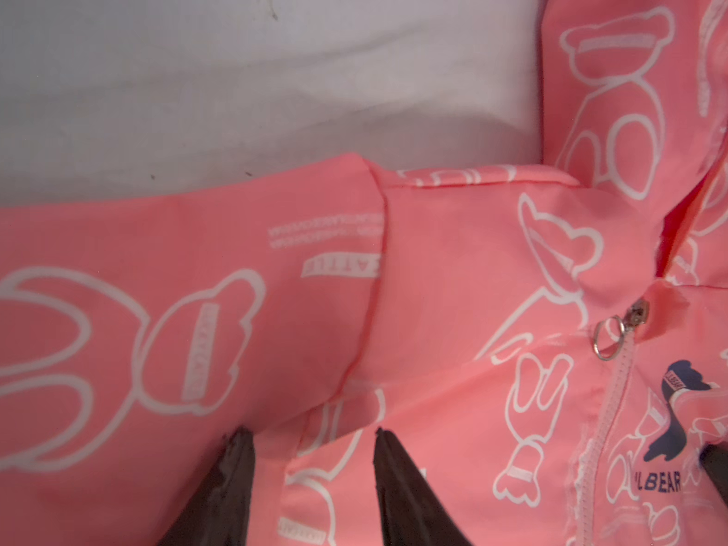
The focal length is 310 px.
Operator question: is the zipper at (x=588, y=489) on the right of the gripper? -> yes
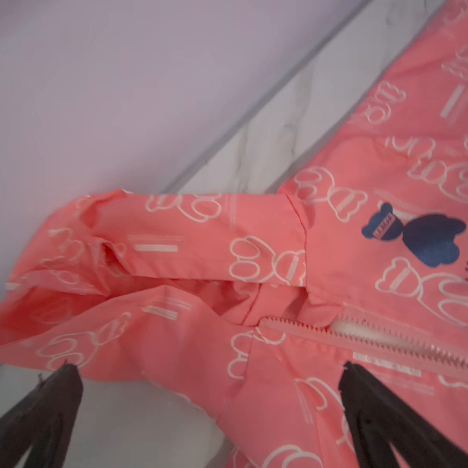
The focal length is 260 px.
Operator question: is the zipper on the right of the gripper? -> yes
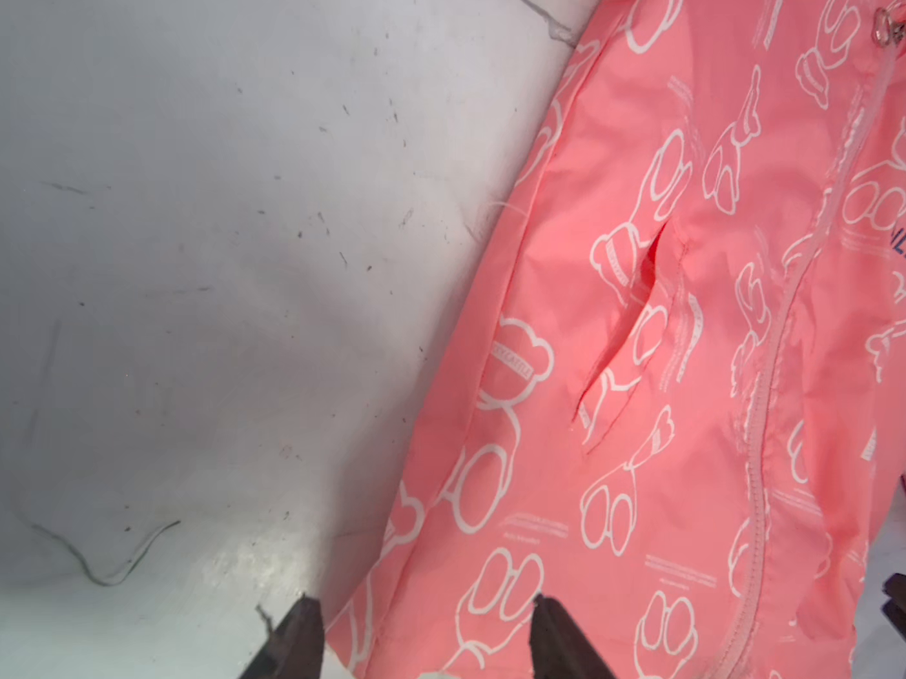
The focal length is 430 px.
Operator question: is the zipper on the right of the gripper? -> yes
